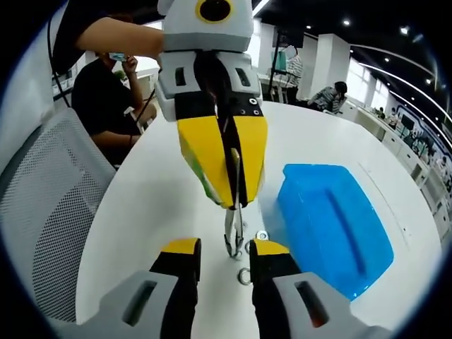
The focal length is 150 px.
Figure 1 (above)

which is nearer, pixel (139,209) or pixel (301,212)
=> Pixel (301,212)
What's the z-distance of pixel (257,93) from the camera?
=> Around 93 millimeters
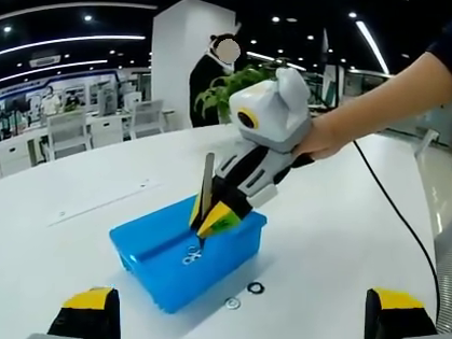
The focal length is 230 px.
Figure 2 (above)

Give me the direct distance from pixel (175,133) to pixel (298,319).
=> Around 1114 millimeters
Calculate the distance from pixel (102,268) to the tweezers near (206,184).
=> Around 183 millimeters
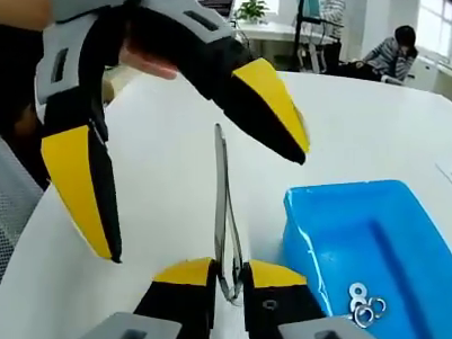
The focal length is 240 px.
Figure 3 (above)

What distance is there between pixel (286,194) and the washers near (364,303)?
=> Around 110 millimeters
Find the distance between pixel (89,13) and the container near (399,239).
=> Around 290 millimeters
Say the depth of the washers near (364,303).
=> Around 138 millimeters
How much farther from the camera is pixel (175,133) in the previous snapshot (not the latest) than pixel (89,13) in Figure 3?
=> 1091 millimeters
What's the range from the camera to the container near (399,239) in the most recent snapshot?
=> Around 170 millimeters
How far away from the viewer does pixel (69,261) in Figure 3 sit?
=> Around 167 millimeters
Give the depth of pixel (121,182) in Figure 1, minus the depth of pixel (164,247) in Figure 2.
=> -97 millimeters
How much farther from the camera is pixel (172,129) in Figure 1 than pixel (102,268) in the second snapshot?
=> 92 millimeters
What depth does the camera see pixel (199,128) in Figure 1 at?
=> Around 71 millimeters
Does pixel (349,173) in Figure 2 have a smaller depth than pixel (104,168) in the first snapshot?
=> No
